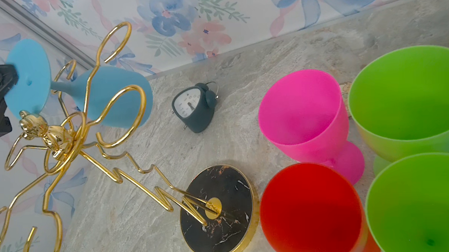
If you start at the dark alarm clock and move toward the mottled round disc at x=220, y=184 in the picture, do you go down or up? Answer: down
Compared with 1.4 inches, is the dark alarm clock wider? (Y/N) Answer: Y
